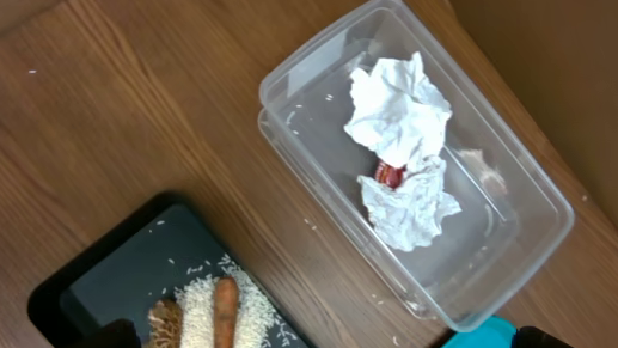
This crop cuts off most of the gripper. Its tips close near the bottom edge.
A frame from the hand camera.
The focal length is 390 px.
Exercise: find the lateral displacement from the fingertips to the orange carrot at (227,293).

Just about 10.3 centimeters left.

Project the fingertip-to-orange carrot at (227,293) vector onto the approach axis: how long is it?

25.5 centimeters forward.

